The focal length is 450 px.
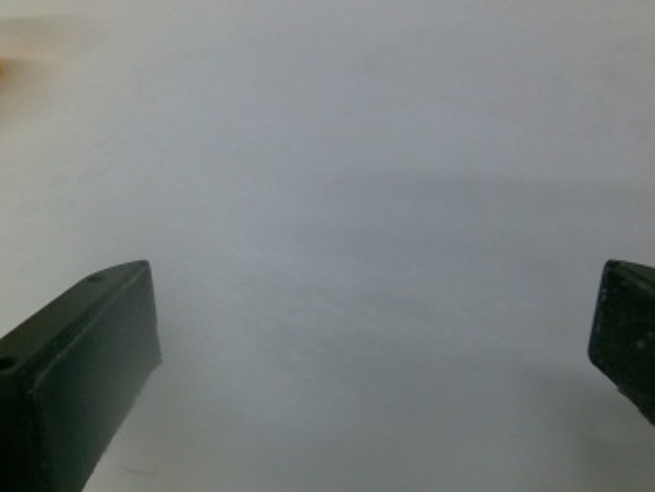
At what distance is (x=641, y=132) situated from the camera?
6.07 inches

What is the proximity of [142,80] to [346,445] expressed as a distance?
20.6 centimetres

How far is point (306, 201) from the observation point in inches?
6.42

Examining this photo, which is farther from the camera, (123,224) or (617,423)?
(123,224)

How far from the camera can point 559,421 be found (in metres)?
0.109

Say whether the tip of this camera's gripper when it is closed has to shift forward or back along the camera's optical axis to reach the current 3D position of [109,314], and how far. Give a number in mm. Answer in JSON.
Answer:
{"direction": "back", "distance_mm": 35}

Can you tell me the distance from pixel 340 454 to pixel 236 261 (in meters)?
0.071

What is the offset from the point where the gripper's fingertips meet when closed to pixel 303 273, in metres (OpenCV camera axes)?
(-0.017, 0.003, 0.033)

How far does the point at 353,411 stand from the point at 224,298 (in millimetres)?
56

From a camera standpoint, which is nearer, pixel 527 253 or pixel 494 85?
pixel 527 253

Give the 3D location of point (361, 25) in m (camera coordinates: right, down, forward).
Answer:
(0.017, -0.111, 0.223)

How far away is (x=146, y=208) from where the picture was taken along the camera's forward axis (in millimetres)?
176

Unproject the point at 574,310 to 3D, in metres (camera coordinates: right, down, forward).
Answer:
(0.069, 0.018, 0.124)

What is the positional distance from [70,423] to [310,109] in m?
0.157

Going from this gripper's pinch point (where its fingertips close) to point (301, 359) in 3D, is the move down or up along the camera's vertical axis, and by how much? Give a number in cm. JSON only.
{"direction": "down", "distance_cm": 2.7}

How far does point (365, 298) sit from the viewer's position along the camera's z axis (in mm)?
137

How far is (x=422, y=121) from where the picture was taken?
6.94 inches

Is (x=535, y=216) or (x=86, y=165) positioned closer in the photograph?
(x=535, y=216)

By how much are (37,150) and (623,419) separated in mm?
250

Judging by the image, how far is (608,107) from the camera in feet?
0.536

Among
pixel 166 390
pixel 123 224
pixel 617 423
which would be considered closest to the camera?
pixel 617 423

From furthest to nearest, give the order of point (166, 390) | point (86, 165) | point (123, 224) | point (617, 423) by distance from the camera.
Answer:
point (86, 165) > point (123, 224) > point (166, 390) > point (617, 423)

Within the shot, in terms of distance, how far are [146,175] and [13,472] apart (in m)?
0.146

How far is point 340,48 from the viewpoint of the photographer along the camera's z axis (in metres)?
0.215

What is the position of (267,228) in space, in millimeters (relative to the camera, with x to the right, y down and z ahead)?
(-22, -6, 159)

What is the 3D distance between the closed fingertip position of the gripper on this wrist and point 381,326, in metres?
0.026

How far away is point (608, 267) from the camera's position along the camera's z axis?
0.084m
